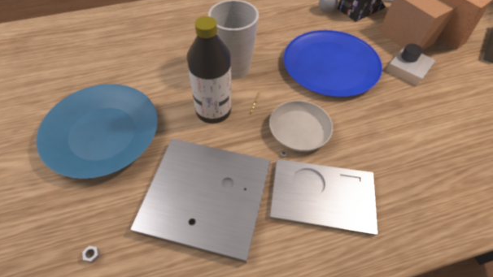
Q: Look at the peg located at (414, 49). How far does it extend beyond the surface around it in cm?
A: approximately 1.9cm
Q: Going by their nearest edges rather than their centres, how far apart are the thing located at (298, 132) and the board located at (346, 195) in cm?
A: approximately 1.9cm
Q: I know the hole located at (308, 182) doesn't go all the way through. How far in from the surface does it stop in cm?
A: approximately 0.4cm
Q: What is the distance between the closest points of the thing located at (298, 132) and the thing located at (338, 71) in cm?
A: approximately 3.4cm
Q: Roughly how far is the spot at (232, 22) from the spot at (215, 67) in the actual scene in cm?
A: approximately 18.6cm
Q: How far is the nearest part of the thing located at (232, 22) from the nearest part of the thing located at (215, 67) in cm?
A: approximately 4.1cm
